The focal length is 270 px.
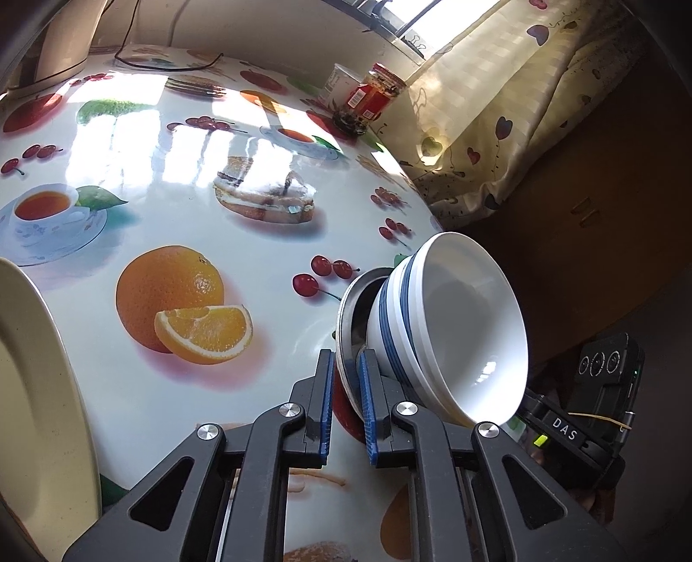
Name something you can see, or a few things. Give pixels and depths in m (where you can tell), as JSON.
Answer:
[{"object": "cream plate", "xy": [39, 389]}, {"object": "red-labelled jar", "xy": [376, 97], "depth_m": 0.337}, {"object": "curtain", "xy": [498, 108], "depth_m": 0.469}, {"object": "fruit-print table", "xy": [182, 182], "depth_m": 0.156}, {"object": "metal plate", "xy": [353, 303], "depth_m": 0.141}, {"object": "white cup", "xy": [340, 82], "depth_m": 0.367}]

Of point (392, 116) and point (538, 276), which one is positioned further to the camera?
point (538, 276)

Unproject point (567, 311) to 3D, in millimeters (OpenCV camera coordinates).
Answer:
(842, 80, 737)

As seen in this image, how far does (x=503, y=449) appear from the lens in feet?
0.18

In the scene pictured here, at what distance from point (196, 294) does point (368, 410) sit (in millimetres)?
109

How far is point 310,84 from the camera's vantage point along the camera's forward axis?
471 millimetres

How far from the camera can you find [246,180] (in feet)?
0.65

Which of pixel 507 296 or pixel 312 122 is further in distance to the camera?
pixel 312 122

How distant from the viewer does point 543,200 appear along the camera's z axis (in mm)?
746

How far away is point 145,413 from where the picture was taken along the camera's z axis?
3.38 inches

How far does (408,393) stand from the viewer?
3.92 inches

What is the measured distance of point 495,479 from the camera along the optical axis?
45mm

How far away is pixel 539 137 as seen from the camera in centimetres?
61.6

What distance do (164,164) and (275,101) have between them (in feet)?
0.81

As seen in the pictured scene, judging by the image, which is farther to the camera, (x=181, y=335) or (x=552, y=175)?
(x=552, y=175)

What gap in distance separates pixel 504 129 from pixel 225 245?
26.19 inches

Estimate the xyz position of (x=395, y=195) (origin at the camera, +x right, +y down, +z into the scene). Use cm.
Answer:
(7.4, -13.8, 36.3)

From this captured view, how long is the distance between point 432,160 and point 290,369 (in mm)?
577
